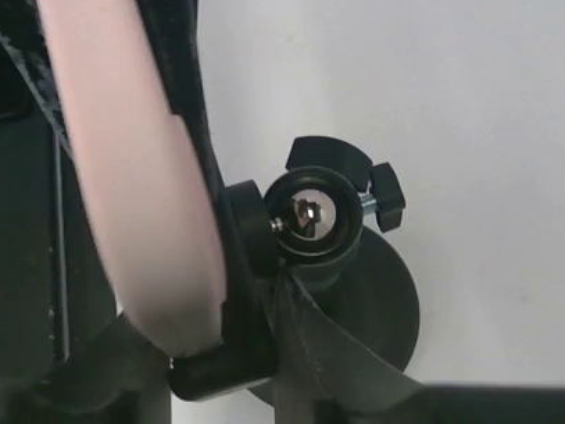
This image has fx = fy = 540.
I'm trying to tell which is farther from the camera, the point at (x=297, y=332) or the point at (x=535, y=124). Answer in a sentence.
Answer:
Of the two, the point at (x=297, y=332) and the point at (x=535, y=124), the farther is the point at (x=535, y=124).
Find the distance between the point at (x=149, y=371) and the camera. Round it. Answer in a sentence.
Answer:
The camera is separated from the point at (x=149, y=371) by 8 cm.
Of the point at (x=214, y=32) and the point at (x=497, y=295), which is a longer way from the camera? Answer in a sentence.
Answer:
Seen from the camera, of the point at (x=214, y=32) and the point at (x=497, y=295) the further one is the point at (x=214, y=32).
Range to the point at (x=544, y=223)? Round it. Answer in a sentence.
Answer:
The distance between the lens and the point at (x=544, y=223) is 32 cm.
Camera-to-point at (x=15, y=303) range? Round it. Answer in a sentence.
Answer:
Measured from the camera, the point at (x=15, y=303) is 31 cm away.
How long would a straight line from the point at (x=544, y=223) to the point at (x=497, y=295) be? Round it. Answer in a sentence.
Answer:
The distance separating the point at (x=544, y=223) and the point at (x=497, y=295) is roughly 5 cm.
